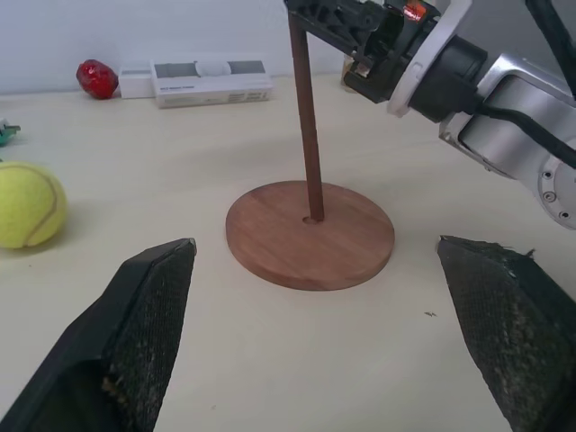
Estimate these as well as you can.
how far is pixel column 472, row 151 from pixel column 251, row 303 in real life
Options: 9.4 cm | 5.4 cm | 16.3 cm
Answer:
16.3 cm
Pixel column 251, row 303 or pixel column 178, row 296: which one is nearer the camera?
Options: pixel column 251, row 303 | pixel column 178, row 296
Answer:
pixel column 178, row 296
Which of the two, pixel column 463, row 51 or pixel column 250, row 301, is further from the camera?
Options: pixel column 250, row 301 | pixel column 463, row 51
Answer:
pixel column 250, row 301
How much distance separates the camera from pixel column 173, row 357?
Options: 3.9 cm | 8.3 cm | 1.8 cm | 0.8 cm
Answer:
8.3 cm
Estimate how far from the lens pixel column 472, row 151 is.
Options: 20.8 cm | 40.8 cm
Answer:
20.8 cm
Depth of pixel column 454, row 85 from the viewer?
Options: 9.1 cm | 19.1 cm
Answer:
19.1 cm
